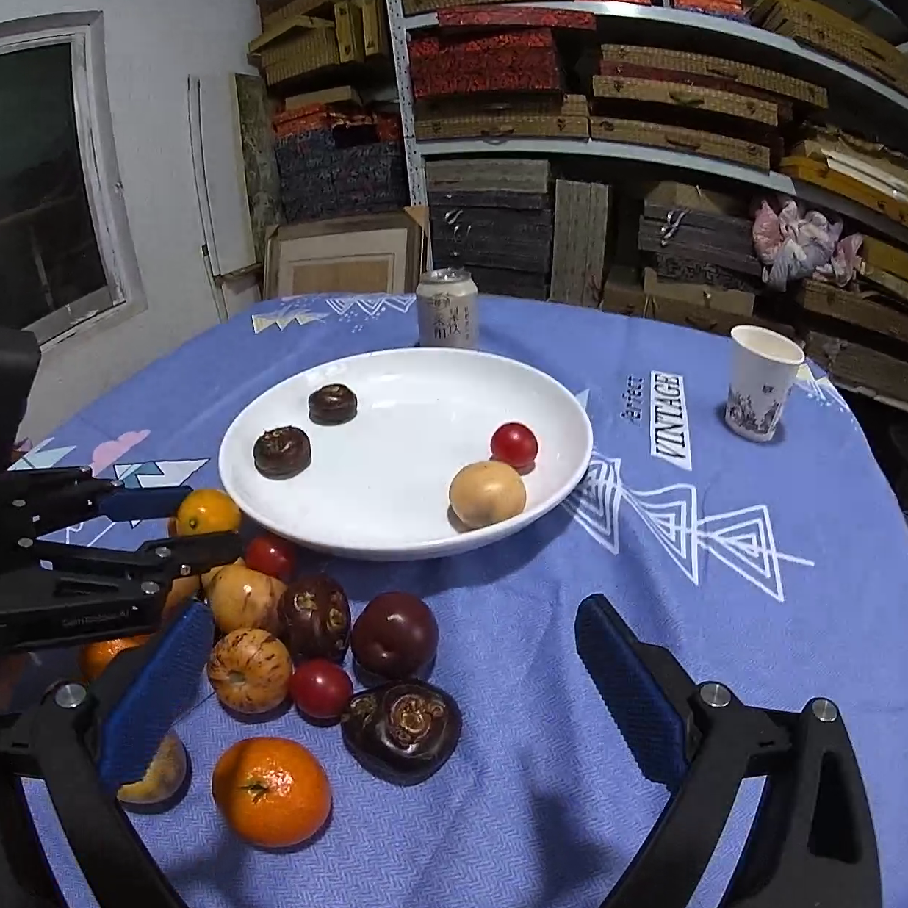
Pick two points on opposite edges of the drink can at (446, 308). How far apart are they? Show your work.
Actual size ≈ 6.3 cm
Edges: (417, 309), (478, 308)
Size in pixels = sqrt((478 - 417)^2 + (309 - 308)^2) = 61 px
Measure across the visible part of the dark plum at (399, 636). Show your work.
Actual size ≈ 3.8 cm
Edges: (351, 641), (439, 632)
Size in pixels = sqrt((439 - 351)^2 + (641 - 632)^2) = 88 px
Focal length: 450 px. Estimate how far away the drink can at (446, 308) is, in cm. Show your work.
Depth = focal length * actual size / size in pixels = 450 * 6.3 / 61 = 46.5 cm
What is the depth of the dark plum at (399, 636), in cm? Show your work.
Depth = focal length * actual size / size in pixels = 450 * 3.8 / 88 = 19.4 cm
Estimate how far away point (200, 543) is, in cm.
19.5
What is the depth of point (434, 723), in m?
0.16
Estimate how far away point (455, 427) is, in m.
0.35
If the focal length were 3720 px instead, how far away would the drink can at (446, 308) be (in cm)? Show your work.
Depth = focal length * actual size / size in pixels = 3720 * 6.3 / 61 = 384.2 cm
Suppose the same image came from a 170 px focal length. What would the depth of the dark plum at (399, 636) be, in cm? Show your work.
Depth = focal length * actual size / size in pixels = 170 * 3.8 / 88 = 7.3 cm
